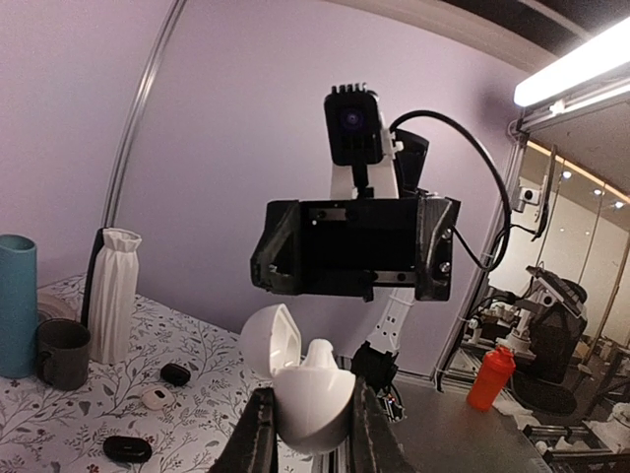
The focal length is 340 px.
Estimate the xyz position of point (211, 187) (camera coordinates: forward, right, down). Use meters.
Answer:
(0.843, -0.261, -0.114)

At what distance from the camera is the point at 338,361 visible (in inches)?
32.76

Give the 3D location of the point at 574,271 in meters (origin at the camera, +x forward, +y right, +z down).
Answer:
(3.331, 3.313, 0.501)

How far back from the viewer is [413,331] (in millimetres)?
842

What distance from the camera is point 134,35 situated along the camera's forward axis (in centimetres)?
69.8

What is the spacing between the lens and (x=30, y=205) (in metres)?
0.550

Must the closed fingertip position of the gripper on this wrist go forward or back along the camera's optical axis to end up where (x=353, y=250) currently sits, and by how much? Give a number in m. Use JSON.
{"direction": "forward", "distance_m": 0.142}

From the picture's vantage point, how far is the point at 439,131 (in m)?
0.788

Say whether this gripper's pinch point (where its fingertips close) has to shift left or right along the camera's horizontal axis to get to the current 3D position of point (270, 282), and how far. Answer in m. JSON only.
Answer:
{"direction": "left", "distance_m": 0.023}

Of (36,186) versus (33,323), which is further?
(36,186)

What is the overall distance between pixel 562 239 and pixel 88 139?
4489 mm

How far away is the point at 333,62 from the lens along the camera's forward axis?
2.591 feet

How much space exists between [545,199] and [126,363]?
0.924 metres

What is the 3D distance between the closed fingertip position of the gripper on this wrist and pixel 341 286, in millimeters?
138

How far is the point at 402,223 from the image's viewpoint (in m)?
0.213

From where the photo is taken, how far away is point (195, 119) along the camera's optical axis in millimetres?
831

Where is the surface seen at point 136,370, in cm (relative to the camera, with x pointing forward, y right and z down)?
(52.3, -32.1, 25.3)

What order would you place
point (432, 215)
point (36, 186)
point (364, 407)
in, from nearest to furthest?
1. point (364, 407)
2. point (432, 215)
3. point (36, 186)

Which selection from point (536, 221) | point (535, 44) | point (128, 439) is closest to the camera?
point (128, 439)

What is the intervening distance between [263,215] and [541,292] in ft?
2.564

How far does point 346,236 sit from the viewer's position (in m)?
0.237

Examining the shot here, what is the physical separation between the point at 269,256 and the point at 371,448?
12.8 cm

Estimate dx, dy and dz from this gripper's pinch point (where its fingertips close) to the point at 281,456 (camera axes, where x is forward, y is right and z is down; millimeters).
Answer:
(345, -48, 296)

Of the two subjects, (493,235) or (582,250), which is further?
(582,250)

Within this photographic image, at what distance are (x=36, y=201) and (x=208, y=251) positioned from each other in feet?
1.501

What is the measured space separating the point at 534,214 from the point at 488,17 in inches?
75.40
